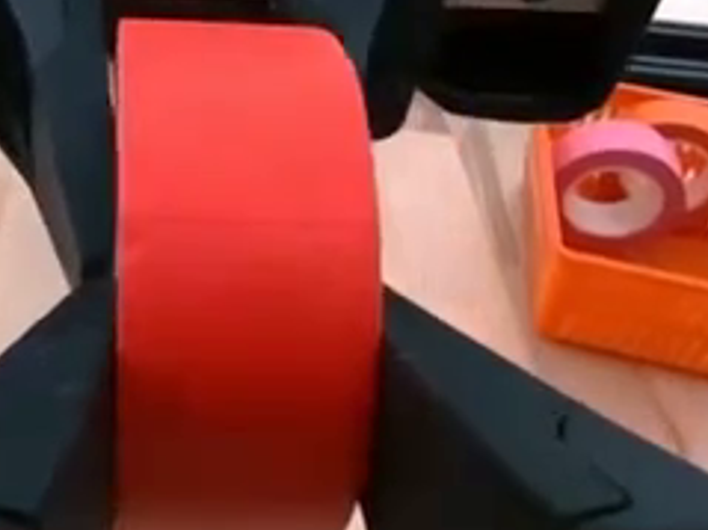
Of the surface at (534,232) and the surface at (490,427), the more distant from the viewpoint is the surface at (534,232).
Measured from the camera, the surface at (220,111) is 93 mm away.
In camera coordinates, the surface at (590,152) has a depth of 459 mm.
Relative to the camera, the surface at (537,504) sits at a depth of 67 mm.
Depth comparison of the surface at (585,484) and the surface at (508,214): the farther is the surface at (508,214).
